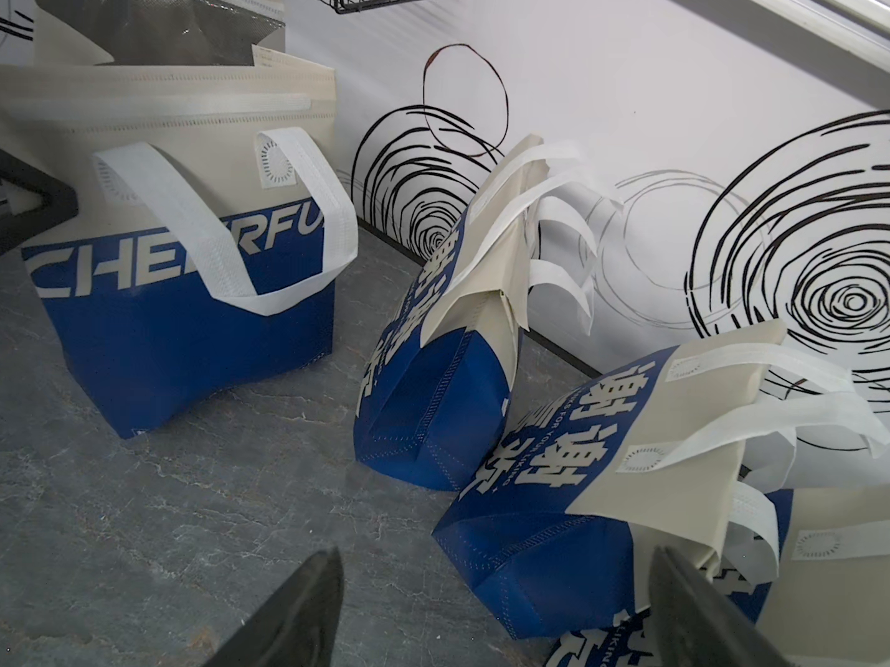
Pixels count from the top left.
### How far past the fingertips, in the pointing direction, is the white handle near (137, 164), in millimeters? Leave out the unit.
194

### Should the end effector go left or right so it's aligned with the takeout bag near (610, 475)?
right

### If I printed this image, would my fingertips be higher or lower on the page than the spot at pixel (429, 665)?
higher

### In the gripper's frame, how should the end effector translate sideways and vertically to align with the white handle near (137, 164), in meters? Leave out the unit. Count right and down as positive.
(-0.212, -0.060)

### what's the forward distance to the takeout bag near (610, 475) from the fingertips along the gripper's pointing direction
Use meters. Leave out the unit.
0.125

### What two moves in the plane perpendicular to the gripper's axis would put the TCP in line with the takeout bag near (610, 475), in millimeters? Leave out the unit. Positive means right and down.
(66, 96)

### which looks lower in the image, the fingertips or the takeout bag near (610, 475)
the fingertips

